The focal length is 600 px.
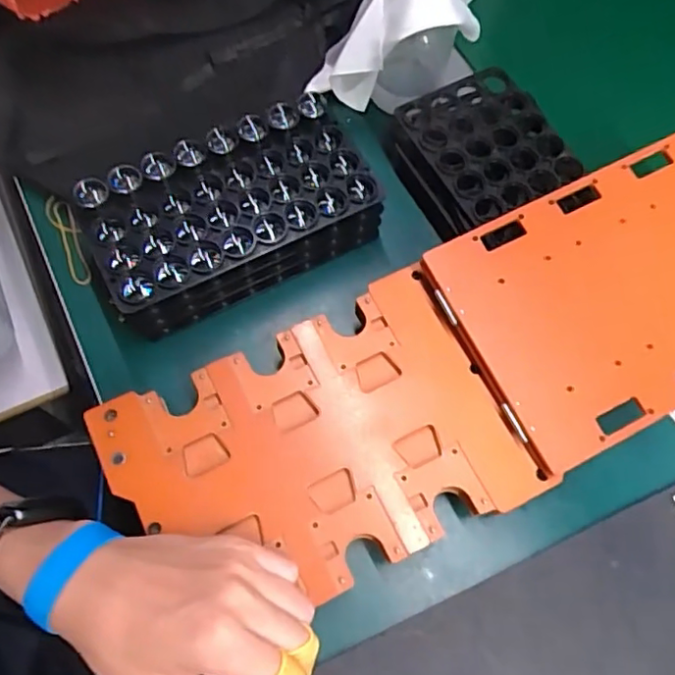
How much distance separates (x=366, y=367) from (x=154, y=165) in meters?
0.196

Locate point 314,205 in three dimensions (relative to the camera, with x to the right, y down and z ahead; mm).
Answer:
(-16, -90, 411)

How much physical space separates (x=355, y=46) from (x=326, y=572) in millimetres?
358

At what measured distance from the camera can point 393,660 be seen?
0.355 metres

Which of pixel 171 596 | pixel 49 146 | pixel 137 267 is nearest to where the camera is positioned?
pixel 171 596

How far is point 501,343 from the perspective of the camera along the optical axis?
0.382 m

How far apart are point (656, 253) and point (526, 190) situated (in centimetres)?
9.8

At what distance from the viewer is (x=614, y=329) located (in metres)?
0.380

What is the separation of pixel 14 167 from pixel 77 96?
0.274ft

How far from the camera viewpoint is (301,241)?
0.414 m

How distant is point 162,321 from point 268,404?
101mm

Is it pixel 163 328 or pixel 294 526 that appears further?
pixel 163 328

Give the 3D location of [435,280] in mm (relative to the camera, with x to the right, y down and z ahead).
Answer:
(64, -38, 394)

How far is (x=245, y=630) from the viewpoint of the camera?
284mm

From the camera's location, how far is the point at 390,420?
38.0 cm

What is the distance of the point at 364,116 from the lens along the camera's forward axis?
50.3 cm

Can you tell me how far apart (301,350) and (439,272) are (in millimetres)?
104

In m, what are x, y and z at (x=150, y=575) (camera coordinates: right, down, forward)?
(-0.094, 0.120, 0.303)

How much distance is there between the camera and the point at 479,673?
0.350m

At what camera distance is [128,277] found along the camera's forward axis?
15.26 inches

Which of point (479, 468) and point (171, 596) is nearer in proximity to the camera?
point (171, 596)

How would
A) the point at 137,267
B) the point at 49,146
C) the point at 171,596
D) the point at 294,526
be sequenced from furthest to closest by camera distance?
the point at 49,146
the point at 137,267
the point at 294,526
the point at 171,596

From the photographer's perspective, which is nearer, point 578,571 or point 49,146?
point 578,571
